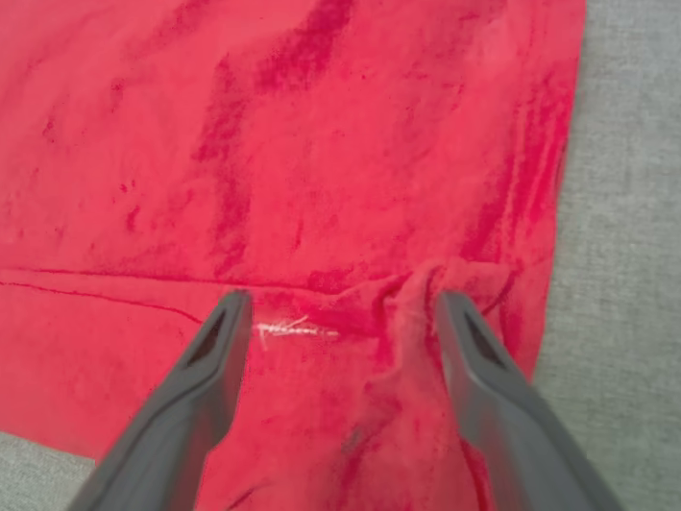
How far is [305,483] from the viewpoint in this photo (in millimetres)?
135

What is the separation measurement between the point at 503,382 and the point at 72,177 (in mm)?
211

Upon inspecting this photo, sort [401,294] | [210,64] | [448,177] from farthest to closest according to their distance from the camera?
[210,64] → [448,177] → [401,294]

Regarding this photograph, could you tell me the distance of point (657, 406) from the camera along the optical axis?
5.10 inches

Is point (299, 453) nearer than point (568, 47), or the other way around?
point (299, 453)

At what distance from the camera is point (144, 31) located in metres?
0.229

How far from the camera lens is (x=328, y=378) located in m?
0.143

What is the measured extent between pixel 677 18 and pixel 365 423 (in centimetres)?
18.1

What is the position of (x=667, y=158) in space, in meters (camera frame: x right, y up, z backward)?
(0.106, 0.032, -0.153)

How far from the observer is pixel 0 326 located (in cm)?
18.8

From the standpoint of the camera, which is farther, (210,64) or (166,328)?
(210,64)

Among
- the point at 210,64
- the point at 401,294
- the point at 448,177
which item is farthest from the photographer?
the point at 210,64

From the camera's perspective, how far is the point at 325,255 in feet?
0.531

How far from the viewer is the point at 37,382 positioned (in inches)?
7.03

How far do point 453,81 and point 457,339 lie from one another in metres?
0.116

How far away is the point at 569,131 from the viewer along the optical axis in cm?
16.4

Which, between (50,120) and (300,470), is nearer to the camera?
(300,470)

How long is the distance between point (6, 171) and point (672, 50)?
29.0cm

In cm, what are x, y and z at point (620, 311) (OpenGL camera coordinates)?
(8.4, -1.7, -14.0)

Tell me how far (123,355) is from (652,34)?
225 mm

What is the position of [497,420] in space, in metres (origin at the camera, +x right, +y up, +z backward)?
(0.025, -0.027, -0.075)

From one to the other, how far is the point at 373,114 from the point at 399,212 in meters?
0.041

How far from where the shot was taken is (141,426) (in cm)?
7.2
